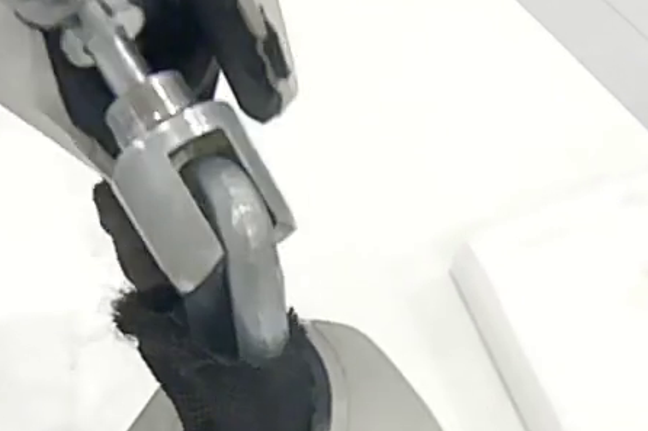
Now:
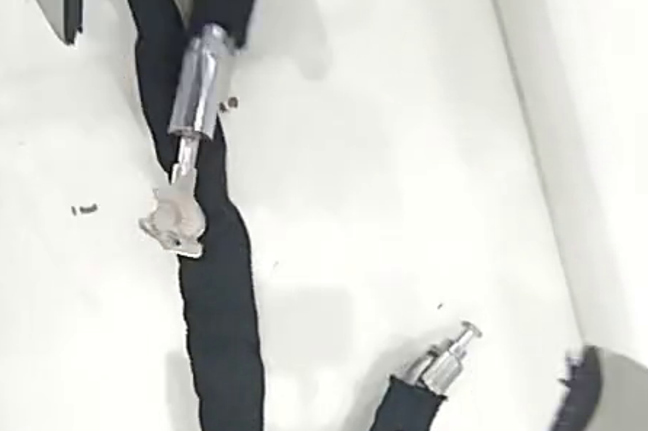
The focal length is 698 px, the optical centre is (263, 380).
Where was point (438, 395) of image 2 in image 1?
out of view
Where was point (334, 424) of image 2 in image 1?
out of view
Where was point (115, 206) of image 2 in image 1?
out of view
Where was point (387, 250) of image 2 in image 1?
out of view
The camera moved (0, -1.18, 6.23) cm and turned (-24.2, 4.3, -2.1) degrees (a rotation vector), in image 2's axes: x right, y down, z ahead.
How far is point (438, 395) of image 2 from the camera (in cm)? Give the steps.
Match in image 1: out of view, so can't triangulate
Depth ≈ 31.4 cm
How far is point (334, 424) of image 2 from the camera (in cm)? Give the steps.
Match in image 1: out of view, so can't triangulate
Depth ≈ 32.8 cm
